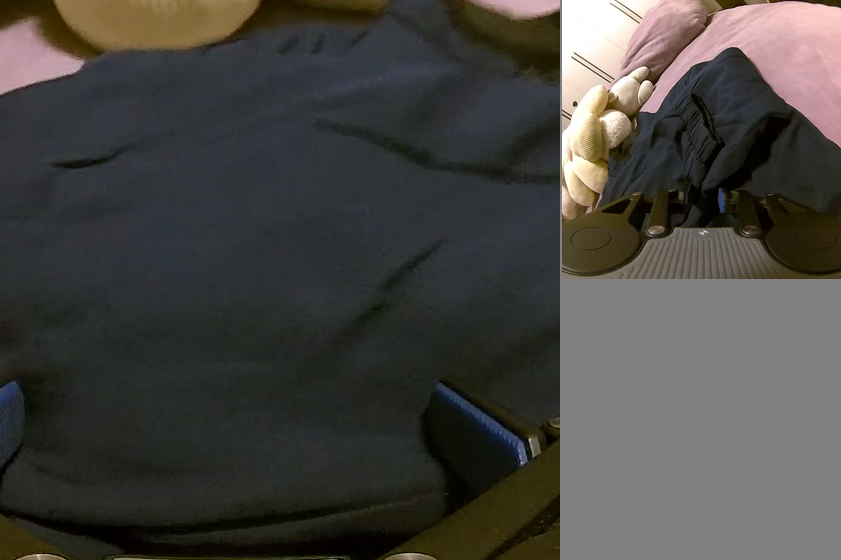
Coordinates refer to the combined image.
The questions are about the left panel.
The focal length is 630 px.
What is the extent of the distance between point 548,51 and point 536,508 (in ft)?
1.120

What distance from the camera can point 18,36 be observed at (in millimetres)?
370

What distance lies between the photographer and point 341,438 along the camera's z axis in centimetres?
13.8

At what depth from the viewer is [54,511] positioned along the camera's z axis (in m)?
0.124

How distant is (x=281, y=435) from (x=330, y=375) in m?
0.018

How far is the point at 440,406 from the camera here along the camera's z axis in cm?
13.5

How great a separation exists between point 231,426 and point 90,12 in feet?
1.020

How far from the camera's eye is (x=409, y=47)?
0.294m

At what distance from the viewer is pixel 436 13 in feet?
1.012

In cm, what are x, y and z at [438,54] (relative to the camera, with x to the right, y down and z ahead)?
(8.1, -11.1, 29.3)

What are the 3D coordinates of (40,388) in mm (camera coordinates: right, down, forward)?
(-56, 27, 140)

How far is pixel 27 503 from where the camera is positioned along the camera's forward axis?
0.125m

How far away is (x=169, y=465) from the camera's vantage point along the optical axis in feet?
0.432

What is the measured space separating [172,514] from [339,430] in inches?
1.64

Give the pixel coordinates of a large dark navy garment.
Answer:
[391, 202]
